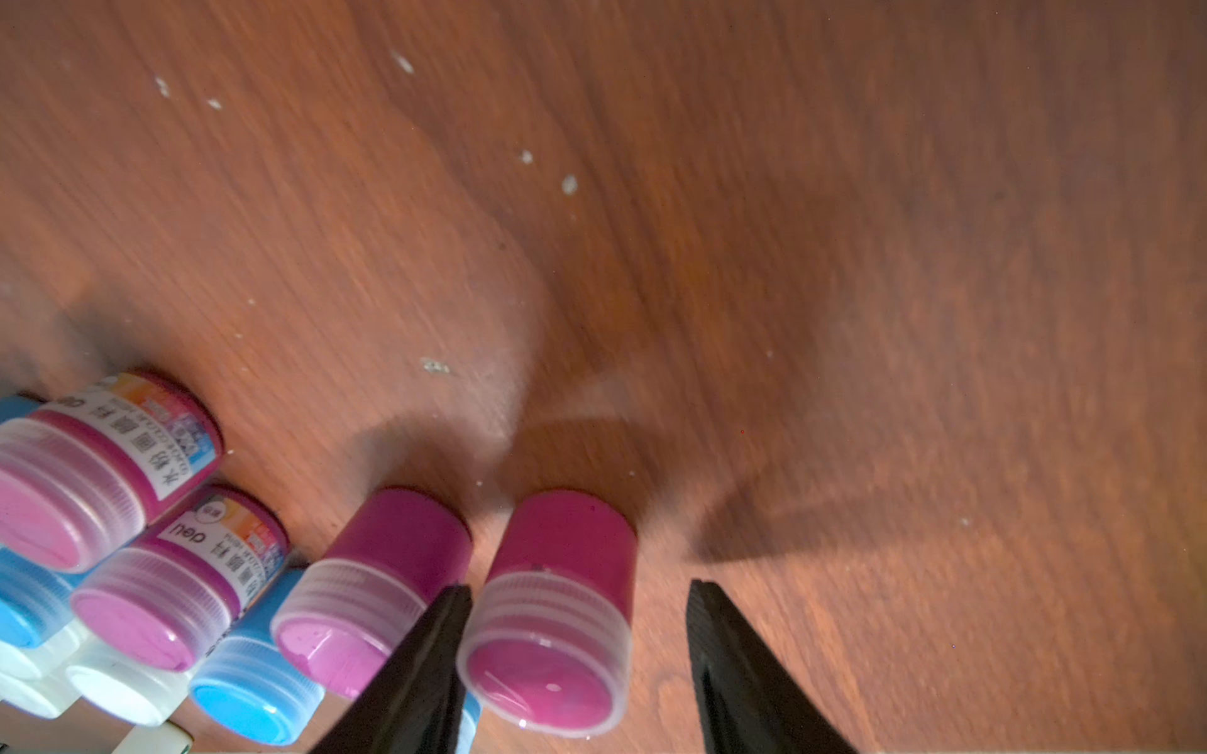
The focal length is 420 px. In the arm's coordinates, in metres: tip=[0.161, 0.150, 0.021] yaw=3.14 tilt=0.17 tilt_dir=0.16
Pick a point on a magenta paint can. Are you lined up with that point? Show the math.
Magenta paint can: pixel (561, 554)
Going straight down, the gripper lands at: (589, 613)
Gap right in the image ≈ -0.005 m
Gap up in the image ≈ 0.022 m
Image right, in the arm's axes = (cos(yaw), sin(yaw)) = (cos(3.14), sin(3.14)) = (-1.000, 0.002)
Image up, in the arm's axes = (-sin(yaw), cos(yaw)) = (-0.002, -1.000)
Move = gap right * image right + gap up * image up = -0.005 * (-1.000, 0.002) + 0.022 * (-0.002, -1.000) = (0.005, -0.022) m
New position = tip + move = (0.161, 0.150) + (0.005, -0.022) = (0.166, 0.128) m
Distance to move = sqrt(0.005^2 + (-0.022)^2) = 0.023 m
Lined up (within 0.02 m)? 0.023 >= 0.02, so no
